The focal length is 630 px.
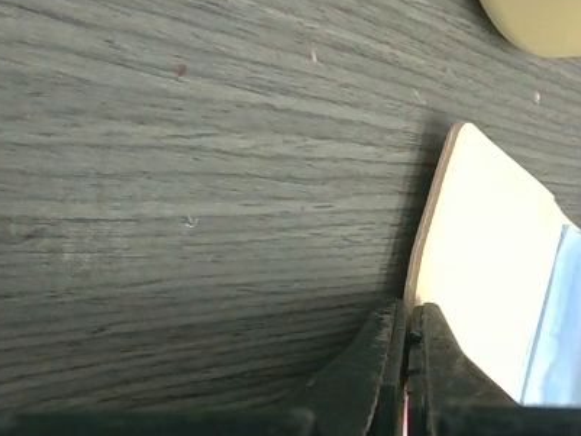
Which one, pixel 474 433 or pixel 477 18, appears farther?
pixel 477 18

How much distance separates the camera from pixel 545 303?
190 millimetres

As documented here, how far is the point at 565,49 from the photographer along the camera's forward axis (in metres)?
0.156

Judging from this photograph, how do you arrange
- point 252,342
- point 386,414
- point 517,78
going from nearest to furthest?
point 386,414 → point 252,342 → point 517,78

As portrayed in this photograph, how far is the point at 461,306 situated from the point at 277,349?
58mm

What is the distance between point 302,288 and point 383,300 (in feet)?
0.083

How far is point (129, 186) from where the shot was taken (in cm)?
10.1

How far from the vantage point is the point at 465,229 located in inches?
6.06

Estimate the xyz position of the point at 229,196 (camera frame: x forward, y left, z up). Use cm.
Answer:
(11.3, 1.0, 0.4)

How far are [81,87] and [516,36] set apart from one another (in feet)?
0.362

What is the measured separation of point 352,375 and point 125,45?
0.060 m

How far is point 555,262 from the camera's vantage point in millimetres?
191

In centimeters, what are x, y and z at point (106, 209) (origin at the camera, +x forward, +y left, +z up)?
(9.9, 2.6, 0.1)

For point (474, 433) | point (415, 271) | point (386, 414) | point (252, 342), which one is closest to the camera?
point (474, 433)

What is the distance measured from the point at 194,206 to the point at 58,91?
0.027m

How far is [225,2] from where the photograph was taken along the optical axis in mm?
109

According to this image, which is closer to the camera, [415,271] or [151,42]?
[151,42]

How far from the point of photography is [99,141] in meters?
0.097

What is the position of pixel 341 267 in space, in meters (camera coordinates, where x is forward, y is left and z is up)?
(0.132, -0.011, -0.010)

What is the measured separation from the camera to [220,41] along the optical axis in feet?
0.357

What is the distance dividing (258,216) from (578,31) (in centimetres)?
9.1

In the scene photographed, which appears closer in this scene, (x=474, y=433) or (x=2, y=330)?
(x=474, y=433)

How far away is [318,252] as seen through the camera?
5.03 inches
